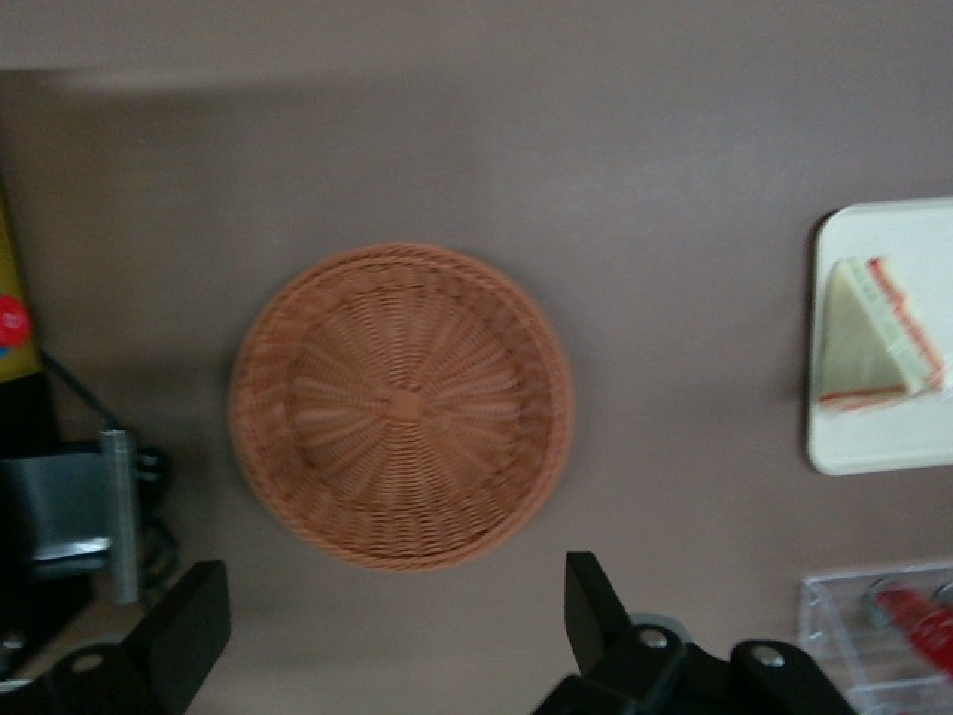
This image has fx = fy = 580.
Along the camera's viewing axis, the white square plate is 0.546 m out.
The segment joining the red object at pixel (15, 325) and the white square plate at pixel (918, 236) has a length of 0.797 m.
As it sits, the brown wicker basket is 0.058 m tall.
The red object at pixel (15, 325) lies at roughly 0.458 m from the camera.
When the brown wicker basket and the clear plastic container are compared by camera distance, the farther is the clear plastic container.
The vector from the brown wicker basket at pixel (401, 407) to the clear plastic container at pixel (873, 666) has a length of 0.599 m.
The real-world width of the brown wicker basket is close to 0.291 m.
